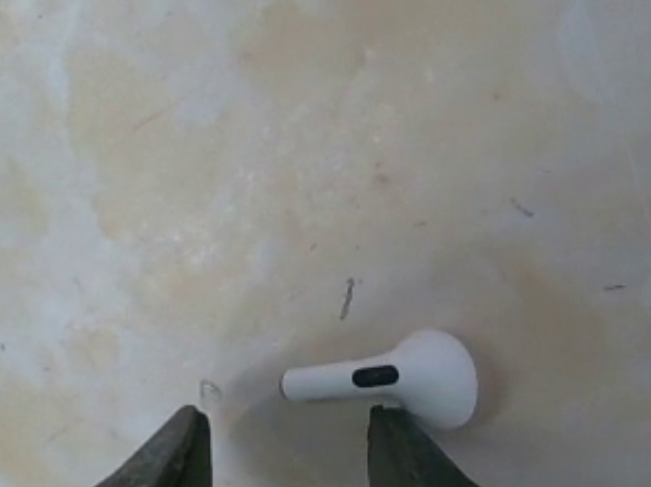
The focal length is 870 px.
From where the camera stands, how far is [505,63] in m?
0.14

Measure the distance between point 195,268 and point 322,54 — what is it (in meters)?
0.04

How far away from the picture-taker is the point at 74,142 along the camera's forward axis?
154 millimetres

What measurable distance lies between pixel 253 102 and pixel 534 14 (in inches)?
1.85

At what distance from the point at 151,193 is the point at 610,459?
0.09m

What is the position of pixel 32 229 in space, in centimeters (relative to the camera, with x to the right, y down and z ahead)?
(-5.4, -0.3, 15.8)

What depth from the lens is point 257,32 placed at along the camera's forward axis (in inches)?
5.73

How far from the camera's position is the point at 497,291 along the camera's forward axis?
0.14m

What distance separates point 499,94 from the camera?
0.14m

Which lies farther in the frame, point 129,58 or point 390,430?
point 129,58

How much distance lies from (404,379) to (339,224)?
0.092 feet

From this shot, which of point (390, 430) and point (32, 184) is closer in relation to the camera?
point (390, 430)

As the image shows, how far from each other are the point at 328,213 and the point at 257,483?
0.169 ft

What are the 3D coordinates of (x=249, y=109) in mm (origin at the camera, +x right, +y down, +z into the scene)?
(-13, -22, 148)

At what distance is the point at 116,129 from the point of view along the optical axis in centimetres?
15.3

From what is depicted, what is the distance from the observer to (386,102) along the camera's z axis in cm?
14.3

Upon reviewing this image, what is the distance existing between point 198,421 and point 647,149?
8.2 cm

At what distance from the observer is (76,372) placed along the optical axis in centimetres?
16.0

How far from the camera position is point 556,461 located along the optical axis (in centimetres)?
14.5

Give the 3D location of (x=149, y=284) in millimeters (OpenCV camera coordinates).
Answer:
(-32, 7, 155)
